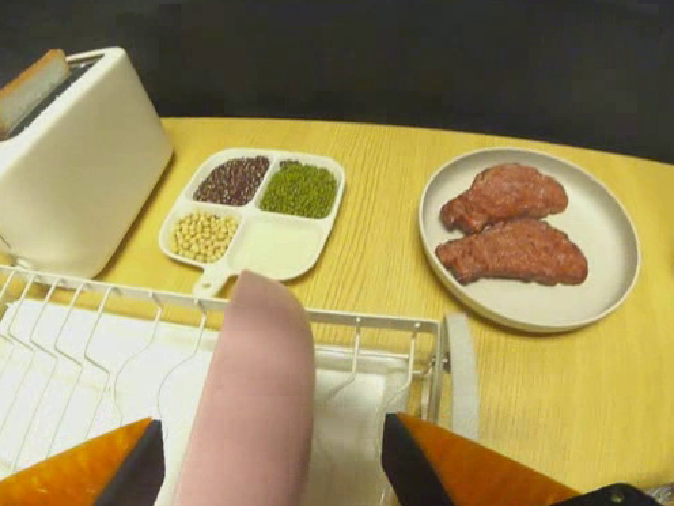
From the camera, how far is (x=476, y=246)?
0.354 m

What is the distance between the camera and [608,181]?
1.396 feet

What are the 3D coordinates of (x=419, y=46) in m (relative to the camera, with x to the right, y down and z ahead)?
(0.100, -0.266, 0.452)

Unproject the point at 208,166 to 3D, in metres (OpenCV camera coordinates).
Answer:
(-0.139, -0.109, 0.466)

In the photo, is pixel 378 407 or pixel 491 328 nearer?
pixel 378 407

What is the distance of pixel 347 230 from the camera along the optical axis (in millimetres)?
401

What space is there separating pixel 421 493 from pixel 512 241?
0.289 meters

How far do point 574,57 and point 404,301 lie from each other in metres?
0.383

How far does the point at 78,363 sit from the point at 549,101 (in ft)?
1.936

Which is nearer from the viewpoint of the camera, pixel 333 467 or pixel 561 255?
pixel 333 467

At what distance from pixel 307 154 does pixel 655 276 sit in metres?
0.380

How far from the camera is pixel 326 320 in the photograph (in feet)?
0.885

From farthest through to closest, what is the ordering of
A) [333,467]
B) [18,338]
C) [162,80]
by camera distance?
[162,80] > [18,338] > [333,467]

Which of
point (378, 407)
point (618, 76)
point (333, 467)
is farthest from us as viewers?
point (618, 76)

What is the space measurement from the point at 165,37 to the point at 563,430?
616mm

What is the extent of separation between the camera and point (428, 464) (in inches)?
4.36

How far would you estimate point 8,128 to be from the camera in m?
0.283

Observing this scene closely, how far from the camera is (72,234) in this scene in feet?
1.086

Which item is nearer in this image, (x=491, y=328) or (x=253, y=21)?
(x=491, y=328)

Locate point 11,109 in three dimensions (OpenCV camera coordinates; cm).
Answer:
(-27.2, -14.3, 28.6)

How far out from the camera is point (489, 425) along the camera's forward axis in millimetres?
277

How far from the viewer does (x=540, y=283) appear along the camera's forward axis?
339 millimetres

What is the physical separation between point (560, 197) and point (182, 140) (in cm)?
44.0
